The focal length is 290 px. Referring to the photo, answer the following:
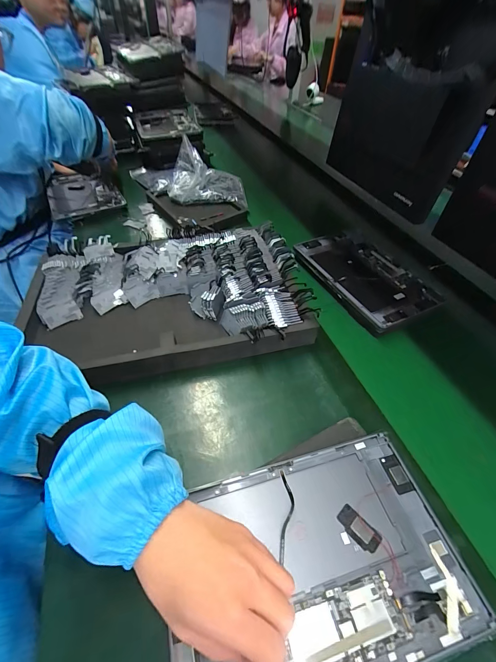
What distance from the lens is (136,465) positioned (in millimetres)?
219

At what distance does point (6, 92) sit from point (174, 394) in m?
0.600

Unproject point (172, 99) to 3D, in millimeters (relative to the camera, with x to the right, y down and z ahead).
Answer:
(-237, -722, 913)

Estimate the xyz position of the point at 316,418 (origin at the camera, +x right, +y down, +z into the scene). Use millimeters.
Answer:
(86, 110, 366)

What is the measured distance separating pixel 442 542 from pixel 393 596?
7.0 cm

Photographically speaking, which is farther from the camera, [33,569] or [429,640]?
[33,569]

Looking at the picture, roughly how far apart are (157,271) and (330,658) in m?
0.489

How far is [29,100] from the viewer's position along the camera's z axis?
0.502 meters

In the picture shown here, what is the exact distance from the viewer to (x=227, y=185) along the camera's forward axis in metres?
0.764

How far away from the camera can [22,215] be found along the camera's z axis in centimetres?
67.1

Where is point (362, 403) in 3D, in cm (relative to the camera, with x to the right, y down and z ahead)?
(14.9, 9.5, 38.1)

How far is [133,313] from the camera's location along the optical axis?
0.472 m

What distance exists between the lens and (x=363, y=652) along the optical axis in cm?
22.5

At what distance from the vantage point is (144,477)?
21.8cm

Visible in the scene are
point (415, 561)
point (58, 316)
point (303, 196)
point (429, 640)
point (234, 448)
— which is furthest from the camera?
point (303, 196)

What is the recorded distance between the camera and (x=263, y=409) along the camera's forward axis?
380 millimetres

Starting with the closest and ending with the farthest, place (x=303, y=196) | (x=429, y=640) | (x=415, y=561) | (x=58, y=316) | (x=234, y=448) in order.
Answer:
(x=429, y=640) < (x=415, y=561) < (x=234, y=448) < (x=58, y=316) < (x=303, y=196)

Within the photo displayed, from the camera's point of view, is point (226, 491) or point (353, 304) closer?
point (226, 491)

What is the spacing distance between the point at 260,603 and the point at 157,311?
1.268ft

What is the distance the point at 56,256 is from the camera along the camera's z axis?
0.519 m

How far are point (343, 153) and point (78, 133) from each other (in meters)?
0.633

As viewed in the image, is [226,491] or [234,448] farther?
[234,448]

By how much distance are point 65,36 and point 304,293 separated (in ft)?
6.742
